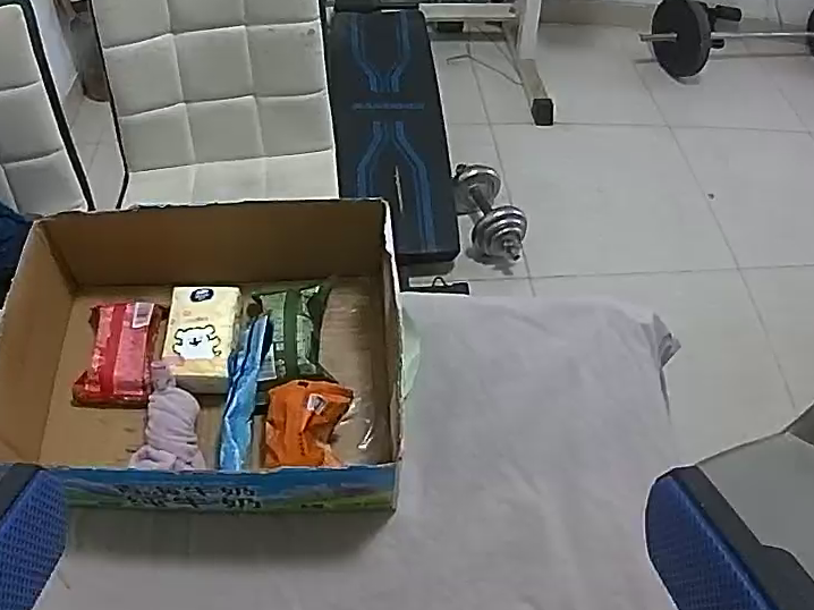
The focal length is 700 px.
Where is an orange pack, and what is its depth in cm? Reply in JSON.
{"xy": [304, 423], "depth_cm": 52.7}
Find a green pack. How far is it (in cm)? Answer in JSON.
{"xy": [294, 322], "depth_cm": 58.9}
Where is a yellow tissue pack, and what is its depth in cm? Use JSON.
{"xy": [202, 338], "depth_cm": 58.9}
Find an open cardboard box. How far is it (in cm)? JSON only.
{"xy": [18, 344], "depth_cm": 55.0}
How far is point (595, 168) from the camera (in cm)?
183.6
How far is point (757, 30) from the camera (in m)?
2.30
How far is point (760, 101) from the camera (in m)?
2.07
